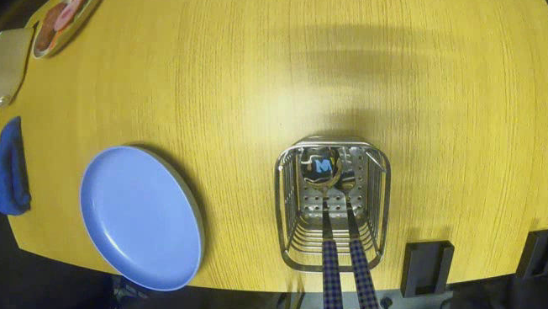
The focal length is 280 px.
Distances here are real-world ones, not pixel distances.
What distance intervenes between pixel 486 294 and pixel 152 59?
148.5 centimetres

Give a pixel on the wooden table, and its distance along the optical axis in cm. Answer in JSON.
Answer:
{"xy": [382, 87], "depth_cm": 25.3}

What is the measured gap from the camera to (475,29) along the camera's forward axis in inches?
8.59

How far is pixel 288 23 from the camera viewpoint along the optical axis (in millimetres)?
269

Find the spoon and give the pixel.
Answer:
(320, 168)

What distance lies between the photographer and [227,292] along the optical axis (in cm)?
56.8

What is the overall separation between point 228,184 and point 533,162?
0.357 metres

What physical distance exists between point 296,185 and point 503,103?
0.247 meters

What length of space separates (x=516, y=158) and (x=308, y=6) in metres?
0.302

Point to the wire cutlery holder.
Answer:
[334,204]

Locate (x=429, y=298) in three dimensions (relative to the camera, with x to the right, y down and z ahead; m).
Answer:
(0.710, 0.758, 0.964)

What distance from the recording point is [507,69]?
0.699ft

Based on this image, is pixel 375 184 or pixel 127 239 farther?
pixel 127 239

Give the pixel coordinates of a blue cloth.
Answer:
(8, 167)

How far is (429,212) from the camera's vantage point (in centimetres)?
25.2

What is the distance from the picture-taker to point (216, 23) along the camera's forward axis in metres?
0.287

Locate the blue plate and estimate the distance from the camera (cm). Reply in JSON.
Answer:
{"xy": [140, 219], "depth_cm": 33.4}

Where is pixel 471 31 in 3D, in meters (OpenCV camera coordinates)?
(0.198, -0.174, 0.220)

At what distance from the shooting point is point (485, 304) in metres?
0.771

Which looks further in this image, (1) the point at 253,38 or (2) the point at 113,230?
(2) the point at 113,230

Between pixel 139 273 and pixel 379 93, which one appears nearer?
pixel 379 93

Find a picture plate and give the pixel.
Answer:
(67, 16)

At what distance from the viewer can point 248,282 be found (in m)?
0.316
